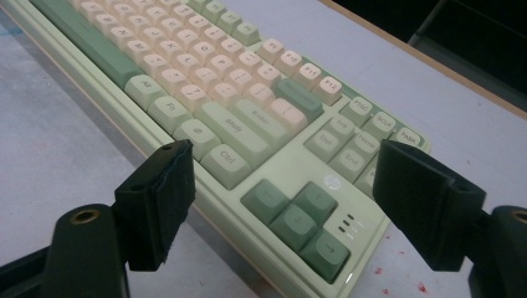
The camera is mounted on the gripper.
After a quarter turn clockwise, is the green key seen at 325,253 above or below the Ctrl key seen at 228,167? below
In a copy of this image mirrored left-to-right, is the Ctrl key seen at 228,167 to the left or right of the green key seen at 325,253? right
